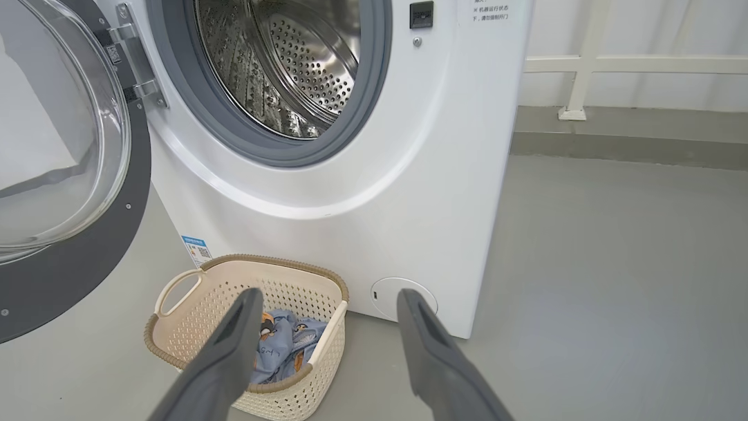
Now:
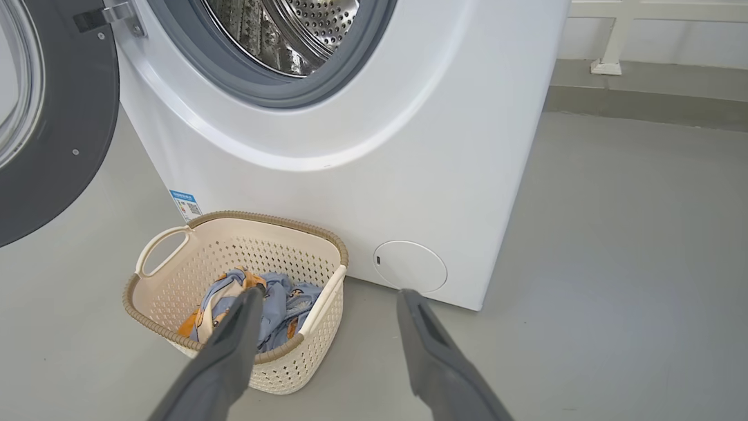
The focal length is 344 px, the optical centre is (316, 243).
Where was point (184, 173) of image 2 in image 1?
[197, 220]
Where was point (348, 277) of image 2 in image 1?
[349, 312]
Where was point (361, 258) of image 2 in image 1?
[359, 293]
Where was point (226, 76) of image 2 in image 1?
[239, 140]
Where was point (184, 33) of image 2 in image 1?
[203, 106]
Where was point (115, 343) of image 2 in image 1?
[131, 381]
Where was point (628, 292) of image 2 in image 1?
[601, 318]
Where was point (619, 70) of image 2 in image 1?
[583, 116]
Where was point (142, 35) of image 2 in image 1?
[164, 107]
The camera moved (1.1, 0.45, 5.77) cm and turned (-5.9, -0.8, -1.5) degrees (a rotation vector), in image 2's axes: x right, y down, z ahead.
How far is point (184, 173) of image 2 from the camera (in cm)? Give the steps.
In image 1: (197, 220)
Lens distortion: small
Without the rotation = (197, 220) rotated by (5.9, 0.8, 1.5) degrees = (202, 181)
Shift in x = 202 - 184 = 18 px
Pixels from centre = 202 - 316 = -114 px
Depth = (focal length * move right - pixels from centre * move ahead) / shift = (344 * 1.1 - (-114) * 5.77) / 18 = (378.4 - (-657.78)) / 18 = 1036.18 / 18 = 57.6 cm
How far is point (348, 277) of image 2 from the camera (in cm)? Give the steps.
In image 1: (349, 312)
Lens distortion: small
Without the rotation = (349, 312) rotated by (5.9, 0.8, 1.5) degrees = (352, 277)
Shift in x = 352 - 348 = 4 px, too small to triangulate
Depth ≈ 57.0 cm
